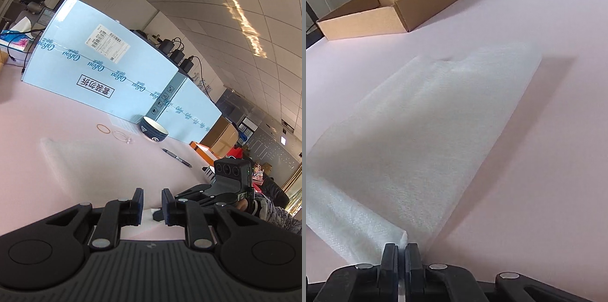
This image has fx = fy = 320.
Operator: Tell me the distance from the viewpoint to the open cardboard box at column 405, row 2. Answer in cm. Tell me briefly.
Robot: About 43.6 cm from the camera.
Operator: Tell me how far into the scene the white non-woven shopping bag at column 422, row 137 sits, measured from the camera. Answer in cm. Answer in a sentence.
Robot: It's 24.2 cm away.
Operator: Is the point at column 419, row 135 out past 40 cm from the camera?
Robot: No.
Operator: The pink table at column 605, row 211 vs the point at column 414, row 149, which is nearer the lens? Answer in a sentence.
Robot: The pink table at column 605, row 211 is closest.
